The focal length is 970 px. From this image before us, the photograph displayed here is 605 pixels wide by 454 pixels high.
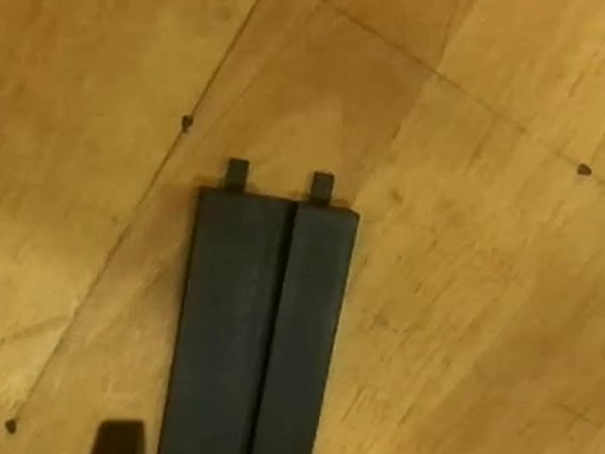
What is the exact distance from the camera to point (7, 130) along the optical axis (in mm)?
377

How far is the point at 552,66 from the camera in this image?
0.41 meters

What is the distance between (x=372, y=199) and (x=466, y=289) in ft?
0.19

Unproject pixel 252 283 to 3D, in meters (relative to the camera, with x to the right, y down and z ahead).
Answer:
(-0.021, 0.024, 0.400)

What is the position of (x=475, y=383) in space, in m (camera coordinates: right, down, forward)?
(0.076, 0.069, 0.429)

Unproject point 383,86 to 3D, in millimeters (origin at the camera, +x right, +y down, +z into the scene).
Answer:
(32, -56, 403)

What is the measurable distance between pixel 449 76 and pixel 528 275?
9.2 centimetres

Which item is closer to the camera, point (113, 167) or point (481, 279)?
point (113, 167)

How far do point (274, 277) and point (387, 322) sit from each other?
54 mm

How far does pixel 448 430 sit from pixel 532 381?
4.3 cm

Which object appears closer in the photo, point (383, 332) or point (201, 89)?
point (201, 89)

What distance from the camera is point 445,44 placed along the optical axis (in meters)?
0.41

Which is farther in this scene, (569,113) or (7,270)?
(569,113)

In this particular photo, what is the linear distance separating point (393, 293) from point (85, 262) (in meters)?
0.13

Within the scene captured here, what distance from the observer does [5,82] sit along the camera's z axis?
375 mm

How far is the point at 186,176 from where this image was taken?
393 mm

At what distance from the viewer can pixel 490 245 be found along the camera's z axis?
1.382ft

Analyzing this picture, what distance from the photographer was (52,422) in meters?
0.40

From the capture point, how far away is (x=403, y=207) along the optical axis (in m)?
0.41

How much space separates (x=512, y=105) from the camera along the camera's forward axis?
0.41 m

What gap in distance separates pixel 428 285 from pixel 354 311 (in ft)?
0.11
